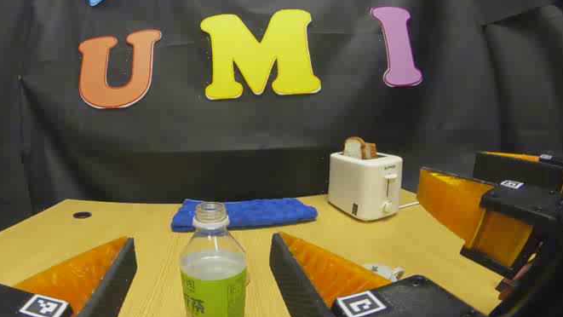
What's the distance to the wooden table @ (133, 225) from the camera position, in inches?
20.8 in
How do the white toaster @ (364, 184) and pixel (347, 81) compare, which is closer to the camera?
the white toaster @ (364, 184)
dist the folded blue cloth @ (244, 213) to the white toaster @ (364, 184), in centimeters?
27.5 cm
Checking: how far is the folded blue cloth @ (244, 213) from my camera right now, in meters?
0.597 m
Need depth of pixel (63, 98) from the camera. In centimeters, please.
60.0 cm
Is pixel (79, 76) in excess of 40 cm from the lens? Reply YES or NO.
YES
